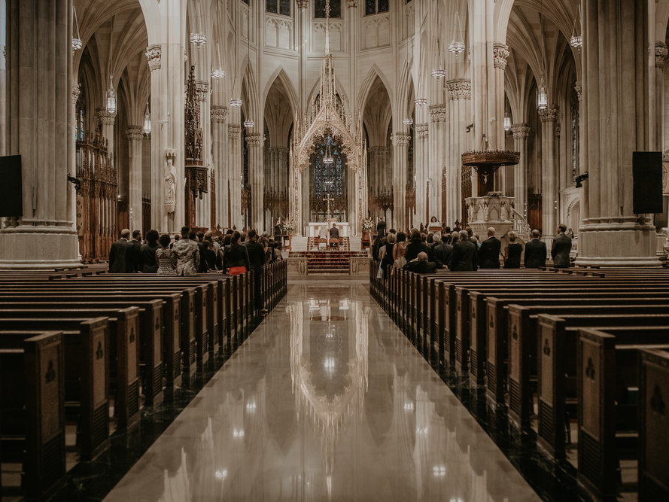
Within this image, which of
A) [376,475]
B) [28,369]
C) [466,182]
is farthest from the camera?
[466,182]

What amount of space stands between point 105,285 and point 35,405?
4089mm

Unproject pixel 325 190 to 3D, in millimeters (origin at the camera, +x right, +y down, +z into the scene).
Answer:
(-661, -4460, 43029)

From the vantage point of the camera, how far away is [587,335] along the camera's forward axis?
3016mm

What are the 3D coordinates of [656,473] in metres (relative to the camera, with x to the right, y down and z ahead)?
(1.28, 0.88, 2.34)

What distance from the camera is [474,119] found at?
1812cm

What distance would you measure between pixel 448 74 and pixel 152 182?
12.0 metres

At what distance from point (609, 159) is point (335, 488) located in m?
9.18

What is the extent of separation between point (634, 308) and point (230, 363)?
402cm

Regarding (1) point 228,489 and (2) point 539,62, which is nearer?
(1) point 228,489

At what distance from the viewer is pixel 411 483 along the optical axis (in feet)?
10.3

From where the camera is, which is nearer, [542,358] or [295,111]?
[542,358]

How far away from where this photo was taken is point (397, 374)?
584 cm

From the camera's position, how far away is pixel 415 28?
106 ft

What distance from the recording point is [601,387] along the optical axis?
9.31 ft

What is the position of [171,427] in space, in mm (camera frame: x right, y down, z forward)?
(-1133, 1232, 4098)

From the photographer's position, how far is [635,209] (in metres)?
10.1

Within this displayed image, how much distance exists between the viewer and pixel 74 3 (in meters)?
22.2

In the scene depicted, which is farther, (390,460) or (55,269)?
(55,269)

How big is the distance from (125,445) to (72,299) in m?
1.86

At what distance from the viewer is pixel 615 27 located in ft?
34.0

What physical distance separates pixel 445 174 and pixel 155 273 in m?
16.3

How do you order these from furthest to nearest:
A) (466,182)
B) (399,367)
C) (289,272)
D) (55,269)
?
(289,272) > (466,182) > (55,269) > (399,367)
